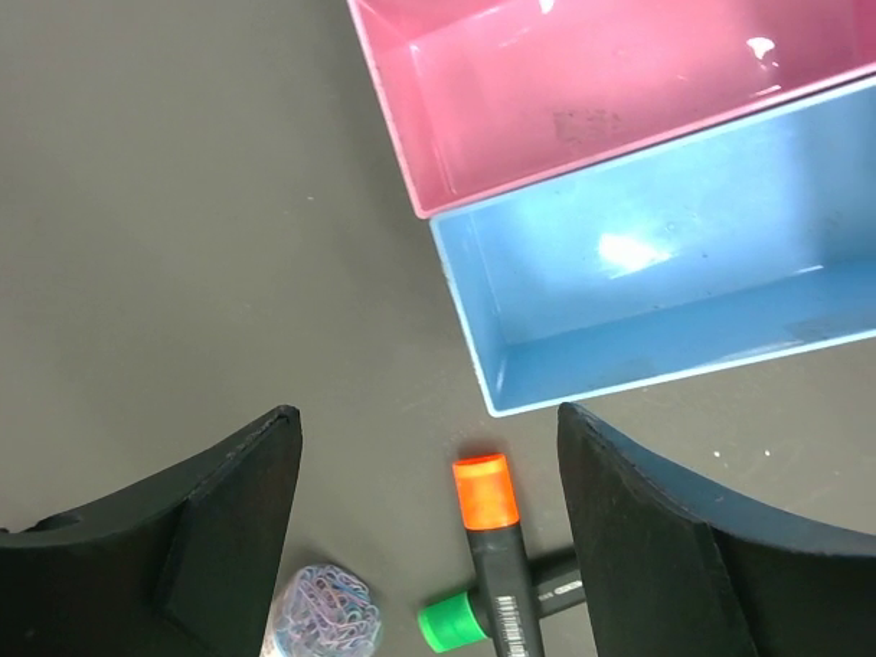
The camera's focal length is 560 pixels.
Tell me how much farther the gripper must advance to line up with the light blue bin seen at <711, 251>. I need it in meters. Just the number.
0.102
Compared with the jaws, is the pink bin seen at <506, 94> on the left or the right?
right
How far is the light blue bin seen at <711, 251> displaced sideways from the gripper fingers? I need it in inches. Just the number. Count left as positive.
-4.7
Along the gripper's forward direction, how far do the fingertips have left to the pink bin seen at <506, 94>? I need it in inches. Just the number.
6.0
